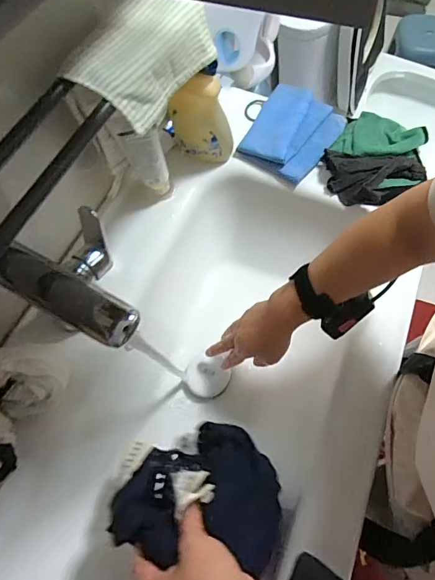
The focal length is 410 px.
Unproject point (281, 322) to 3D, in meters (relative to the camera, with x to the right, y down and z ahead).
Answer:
(0.080, 0.033, 0.492)

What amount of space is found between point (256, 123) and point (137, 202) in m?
0.23

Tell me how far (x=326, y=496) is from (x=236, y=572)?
184 mm

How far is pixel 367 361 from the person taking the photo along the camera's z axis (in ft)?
1.91

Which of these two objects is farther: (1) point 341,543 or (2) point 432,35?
(2) point 432,35

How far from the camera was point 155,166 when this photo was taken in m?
0.57

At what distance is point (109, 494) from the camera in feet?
1.98

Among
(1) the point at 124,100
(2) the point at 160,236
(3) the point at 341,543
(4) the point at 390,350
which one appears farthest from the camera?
(2) the point at 160,236

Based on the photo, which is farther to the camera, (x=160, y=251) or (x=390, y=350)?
(x=160, y=251)

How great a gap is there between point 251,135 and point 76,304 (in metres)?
0.39

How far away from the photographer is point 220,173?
63.3 cm

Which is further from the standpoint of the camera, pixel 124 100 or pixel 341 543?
pixel 341 543

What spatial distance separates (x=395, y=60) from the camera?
1.09m

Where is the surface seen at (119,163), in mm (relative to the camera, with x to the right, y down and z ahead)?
(-122, -172, 553)

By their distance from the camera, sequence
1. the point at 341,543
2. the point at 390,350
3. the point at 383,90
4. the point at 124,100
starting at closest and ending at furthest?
the point at 124,100
the point at 341,543
the point at 390,350
the point at 383,90

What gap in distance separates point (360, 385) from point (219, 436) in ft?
0.68

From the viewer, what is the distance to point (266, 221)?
2.109ft

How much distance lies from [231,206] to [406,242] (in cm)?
33.0

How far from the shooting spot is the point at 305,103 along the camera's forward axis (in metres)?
0.63

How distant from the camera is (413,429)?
40.7 cm

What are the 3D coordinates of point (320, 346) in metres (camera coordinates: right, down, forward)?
(0.156, 0.078, 0.611)

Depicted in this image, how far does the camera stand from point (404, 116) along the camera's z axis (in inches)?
45.41

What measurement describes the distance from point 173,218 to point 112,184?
4.25 inches
